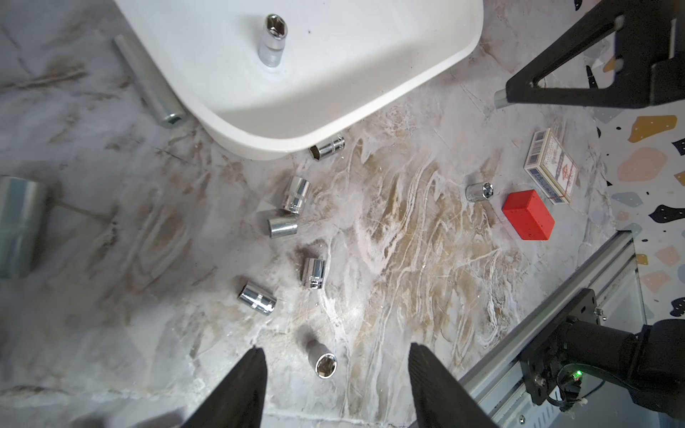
in terms of distance from the camera, is the short socket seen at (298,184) farther or closer than the box seen at (550,167)?
(a) closer (b) farther
Answer:
(a) closer
Is the gripper to the left or right of the box seen at (550,167) in the image?
(a) left (b) right
Answer:
(a) left
Choose right or left: where is the box seen at (550,167) relative to the short socket in the photo?
(a) right (b) left
Answer:
(a) right
